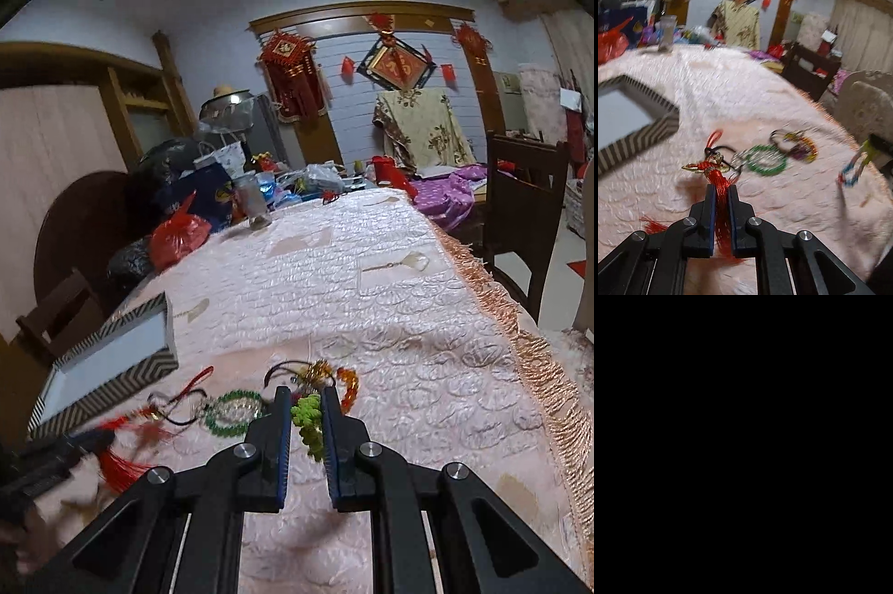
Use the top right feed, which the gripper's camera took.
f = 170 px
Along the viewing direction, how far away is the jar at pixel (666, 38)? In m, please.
Estimated at 0.561 meters.
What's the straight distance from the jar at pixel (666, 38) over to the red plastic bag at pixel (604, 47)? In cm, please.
It comes to 28.4 centimeters.
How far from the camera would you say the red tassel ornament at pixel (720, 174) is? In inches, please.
Around 5.2 inches.
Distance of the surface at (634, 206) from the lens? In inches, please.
Roughly 5.5 inches from the viewpoint.
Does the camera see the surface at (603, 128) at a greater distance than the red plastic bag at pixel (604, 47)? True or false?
false
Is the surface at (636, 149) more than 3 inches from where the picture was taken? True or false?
true
